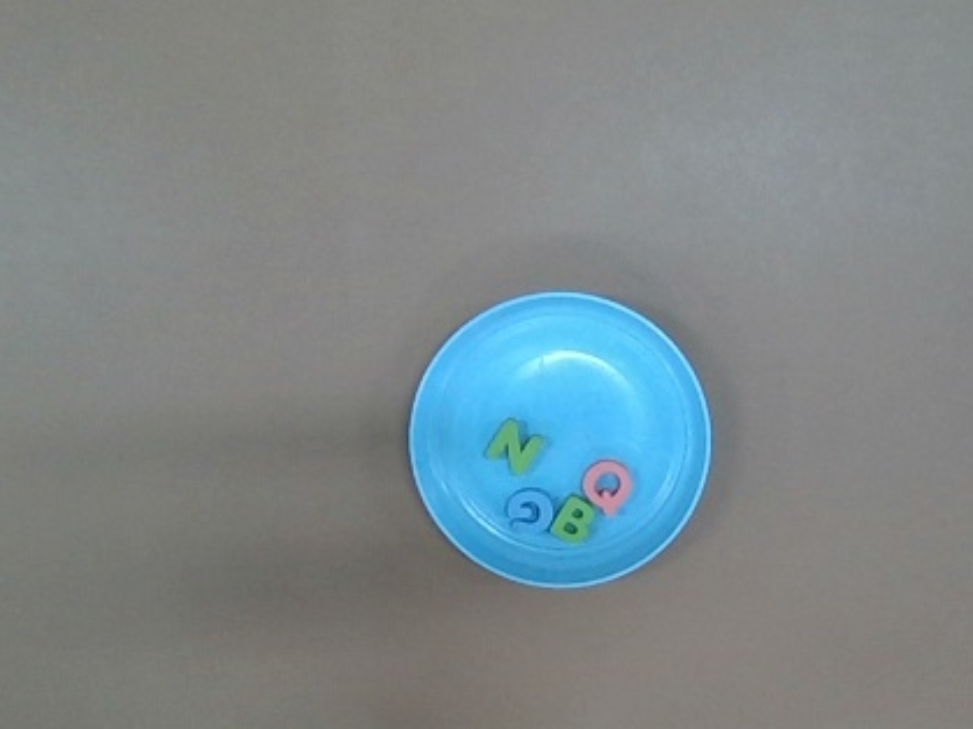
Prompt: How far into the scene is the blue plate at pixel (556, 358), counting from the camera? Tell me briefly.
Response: The blue plate at pixel (556, 358) sits about 0.601 m away.

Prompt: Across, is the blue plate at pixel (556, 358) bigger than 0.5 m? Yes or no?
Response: No

